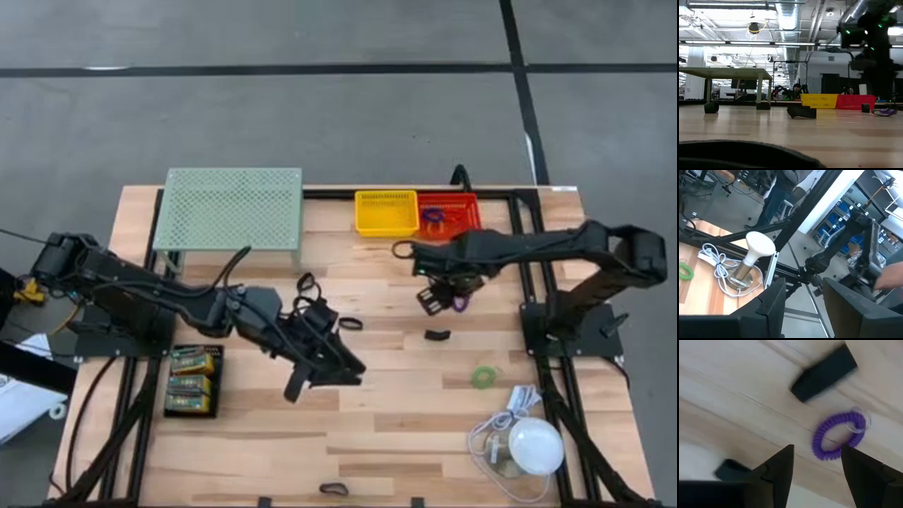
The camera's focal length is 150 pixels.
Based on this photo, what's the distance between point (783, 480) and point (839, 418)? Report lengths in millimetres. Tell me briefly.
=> That's roughly 88 mm.
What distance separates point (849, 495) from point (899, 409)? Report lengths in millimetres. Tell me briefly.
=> 110 mm or so.
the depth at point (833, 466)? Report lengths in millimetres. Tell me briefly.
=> It's about 161 mm away.
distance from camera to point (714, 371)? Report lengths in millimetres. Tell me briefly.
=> The camera is 136 mm from point (714, 371).
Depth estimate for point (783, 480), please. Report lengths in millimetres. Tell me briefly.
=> Its depth is about 76 mm.
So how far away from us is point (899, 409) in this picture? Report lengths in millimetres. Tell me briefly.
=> The camera is 139 mm from point (899, 409).
